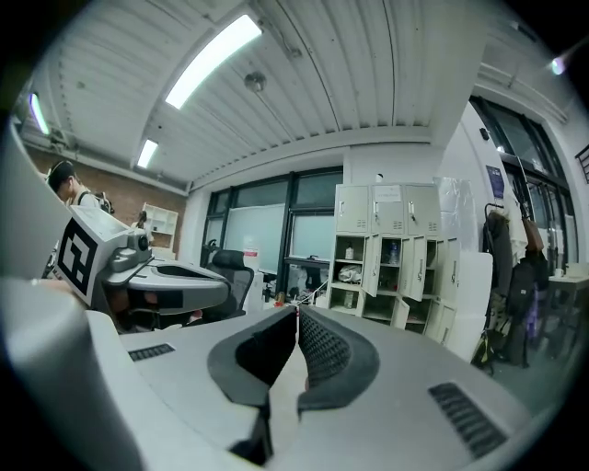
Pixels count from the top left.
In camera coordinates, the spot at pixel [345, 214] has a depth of 1.18m.
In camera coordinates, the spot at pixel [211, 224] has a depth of 3.48m.
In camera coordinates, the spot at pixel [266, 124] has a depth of 1.71m.
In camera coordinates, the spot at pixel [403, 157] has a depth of 1.35m.
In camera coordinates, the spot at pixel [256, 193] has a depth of 2.86m.
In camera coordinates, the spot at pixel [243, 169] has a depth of 2.58m.
